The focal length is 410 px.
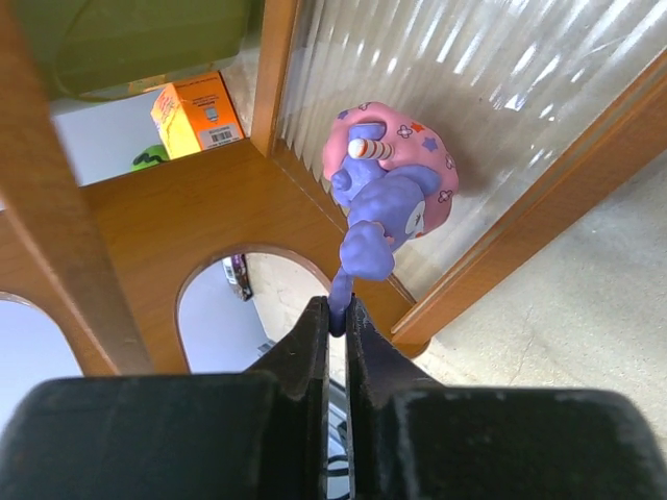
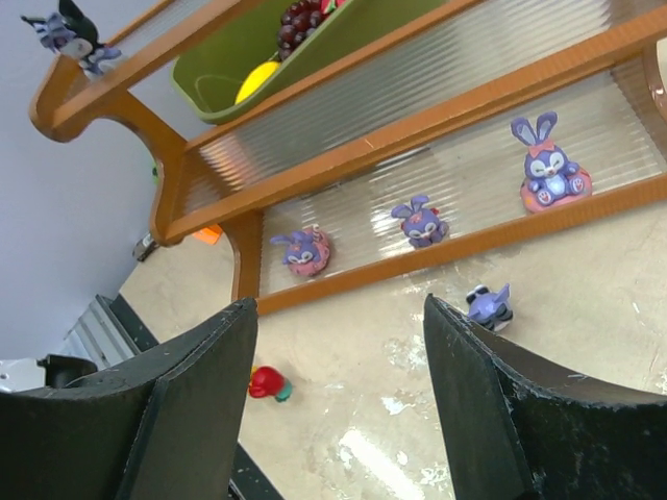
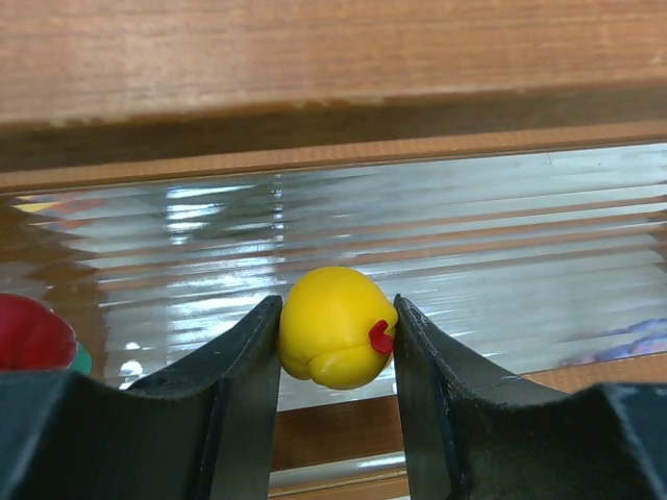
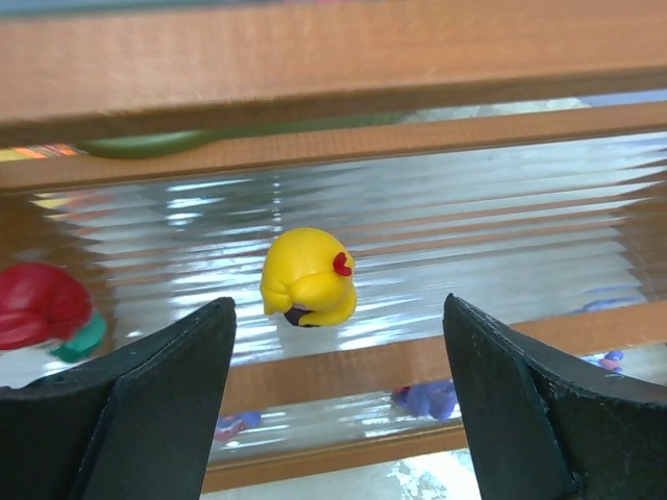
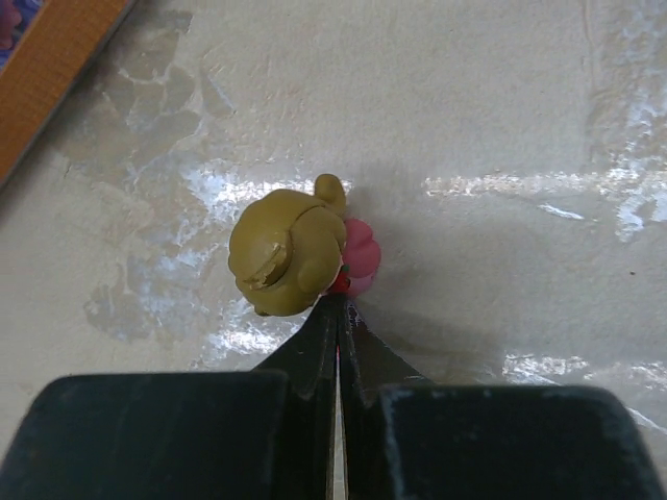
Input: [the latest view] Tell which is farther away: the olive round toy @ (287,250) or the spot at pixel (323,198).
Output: The spot at pixel (323,198) sits farther back.
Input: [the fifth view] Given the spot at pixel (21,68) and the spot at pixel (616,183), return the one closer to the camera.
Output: The spot at pixel (616,183), it seems.
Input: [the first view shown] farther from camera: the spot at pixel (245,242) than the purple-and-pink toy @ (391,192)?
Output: Yes.
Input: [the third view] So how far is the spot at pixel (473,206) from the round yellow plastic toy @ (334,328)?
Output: Best guess: 220 millimetres.
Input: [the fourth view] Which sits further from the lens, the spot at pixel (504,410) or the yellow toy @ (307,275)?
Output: The more distant is the yellow toy @ (307,275).
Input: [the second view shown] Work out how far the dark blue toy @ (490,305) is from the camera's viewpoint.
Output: Depth: 358 millimetres.
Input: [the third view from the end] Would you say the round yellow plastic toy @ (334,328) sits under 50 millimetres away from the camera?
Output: No.
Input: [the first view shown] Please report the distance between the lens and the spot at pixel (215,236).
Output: I'd estimate 245 millimetres.
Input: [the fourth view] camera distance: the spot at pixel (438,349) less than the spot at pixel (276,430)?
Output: Yes.
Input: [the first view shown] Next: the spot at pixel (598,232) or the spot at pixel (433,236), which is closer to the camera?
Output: Should be the spot at pixel (598,232).
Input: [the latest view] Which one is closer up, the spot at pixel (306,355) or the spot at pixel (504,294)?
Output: Pretty sure it's the spot at pixel (306,355).
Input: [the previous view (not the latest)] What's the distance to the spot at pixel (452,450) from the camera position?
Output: I'd estimate 315 millimetres.
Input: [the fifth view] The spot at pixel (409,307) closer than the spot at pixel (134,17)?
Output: Yes.
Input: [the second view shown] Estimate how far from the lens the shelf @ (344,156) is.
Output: The depth is 352 millimetres.
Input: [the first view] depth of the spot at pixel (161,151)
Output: Around 429 millimetres.
